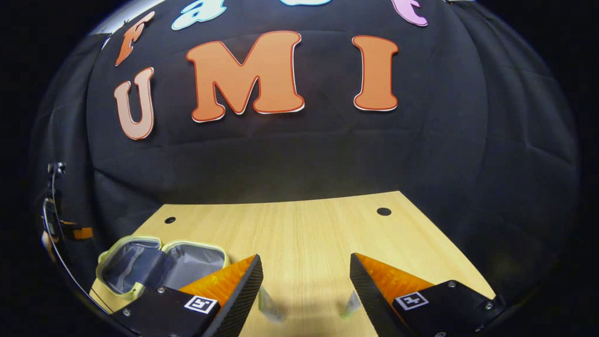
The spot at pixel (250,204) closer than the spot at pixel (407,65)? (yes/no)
no

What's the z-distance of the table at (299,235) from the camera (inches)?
~20.4 in

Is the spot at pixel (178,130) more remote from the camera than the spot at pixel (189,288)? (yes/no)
yes

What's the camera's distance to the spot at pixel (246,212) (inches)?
~25.7 in

